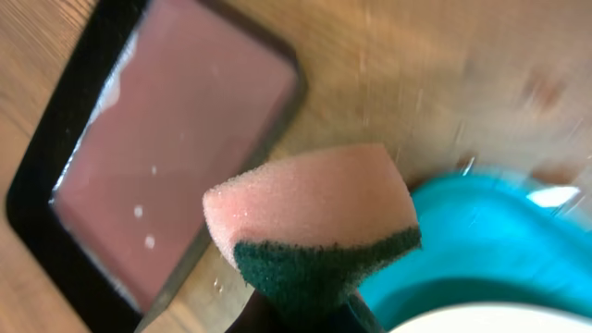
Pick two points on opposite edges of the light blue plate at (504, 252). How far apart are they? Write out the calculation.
Actual span ~ 7.6 cm
Edges: (470, 175), (478, 300)
Span in the image = sqrt((478 - 470)**2 + (300 - 175)**2) = 125 px
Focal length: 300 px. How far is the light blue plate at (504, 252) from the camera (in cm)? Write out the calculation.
Distance = focal length * actual span / span in the image = 300 * 7.6 / 125 = 18.2 cm
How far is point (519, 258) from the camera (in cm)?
17.4
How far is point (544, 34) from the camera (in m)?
0.173
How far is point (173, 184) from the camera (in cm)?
25.9
